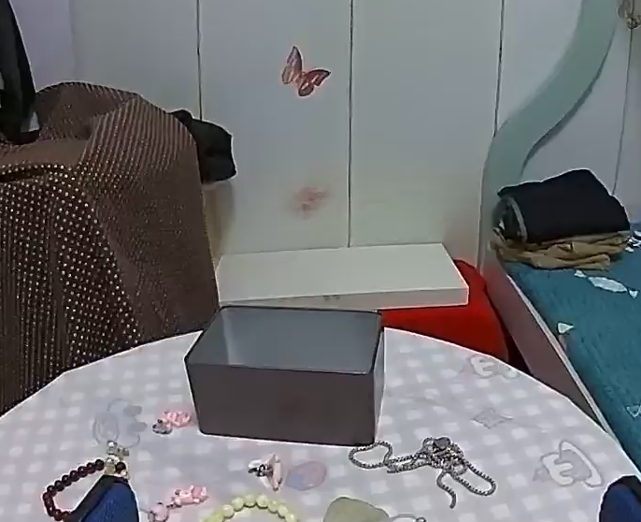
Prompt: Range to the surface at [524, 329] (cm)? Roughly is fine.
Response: 127 centimeters.

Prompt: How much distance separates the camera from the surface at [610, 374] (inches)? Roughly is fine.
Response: 37 inches.

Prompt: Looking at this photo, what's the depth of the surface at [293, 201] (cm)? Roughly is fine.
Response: 160 centimeters.

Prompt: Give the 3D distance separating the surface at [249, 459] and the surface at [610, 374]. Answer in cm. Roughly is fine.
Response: 78 centimeters.

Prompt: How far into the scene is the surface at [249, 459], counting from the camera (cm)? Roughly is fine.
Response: 42 centimeters.

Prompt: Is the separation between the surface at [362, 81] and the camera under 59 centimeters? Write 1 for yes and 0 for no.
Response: 0

